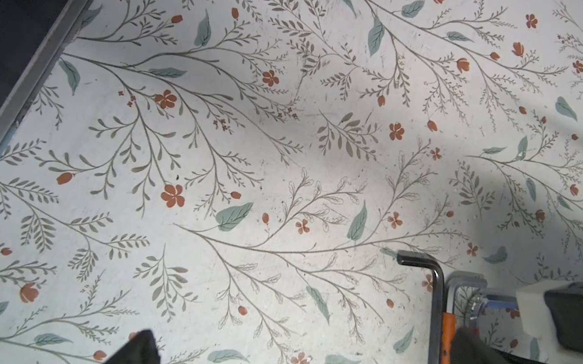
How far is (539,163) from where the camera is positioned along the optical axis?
305 millimetres

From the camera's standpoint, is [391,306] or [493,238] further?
[493,238]

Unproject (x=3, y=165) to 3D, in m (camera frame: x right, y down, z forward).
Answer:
(-0.214, -0.012, 0.231)

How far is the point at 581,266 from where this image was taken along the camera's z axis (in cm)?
29.9

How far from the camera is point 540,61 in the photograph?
1.045ft

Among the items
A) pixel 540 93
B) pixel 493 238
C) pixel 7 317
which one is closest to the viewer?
pixel 7 317

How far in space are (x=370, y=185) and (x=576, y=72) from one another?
284mm

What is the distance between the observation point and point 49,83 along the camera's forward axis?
0.24m

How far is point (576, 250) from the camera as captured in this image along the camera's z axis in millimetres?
300

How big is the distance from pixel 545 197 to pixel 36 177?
1.523 feet

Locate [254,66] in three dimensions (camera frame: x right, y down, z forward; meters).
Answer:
(-0.032, -0.098, 0.269)

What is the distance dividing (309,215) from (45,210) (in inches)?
8.02

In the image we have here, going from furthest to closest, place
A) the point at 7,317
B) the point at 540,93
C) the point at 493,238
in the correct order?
the point at 540,93
the point at 493,238
the point at 7,317

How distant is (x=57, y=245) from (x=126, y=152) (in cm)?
8.0

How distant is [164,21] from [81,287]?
0.694ft

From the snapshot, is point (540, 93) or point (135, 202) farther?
point (540, 93)

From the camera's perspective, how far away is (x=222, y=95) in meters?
0.26

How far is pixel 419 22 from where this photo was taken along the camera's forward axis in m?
0.30

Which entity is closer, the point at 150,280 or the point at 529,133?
the point at 150,280

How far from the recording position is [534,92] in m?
0.31

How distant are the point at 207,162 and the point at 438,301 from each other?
237mm

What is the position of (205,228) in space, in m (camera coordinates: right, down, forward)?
(-0.070, 0.035, 0.249)

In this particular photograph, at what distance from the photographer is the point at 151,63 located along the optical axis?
25.5cm
